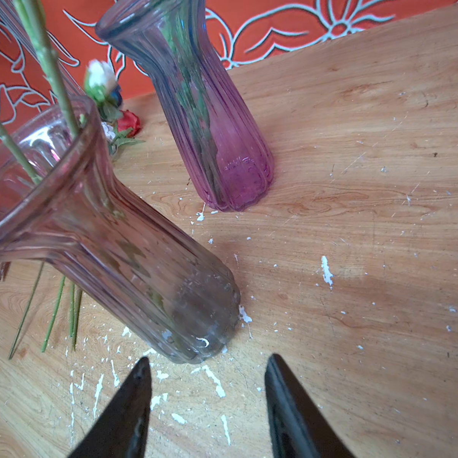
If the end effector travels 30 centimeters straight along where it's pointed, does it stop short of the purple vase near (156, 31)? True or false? false
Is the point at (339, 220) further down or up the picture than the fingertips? up
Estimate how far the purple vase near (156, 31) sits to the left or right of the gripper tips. 4.1 centimeters left
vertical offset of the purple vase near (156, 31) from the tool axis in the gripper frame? 12.1 centimeters up
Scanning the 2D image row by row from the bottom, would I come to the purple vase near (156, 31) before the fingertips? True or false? false
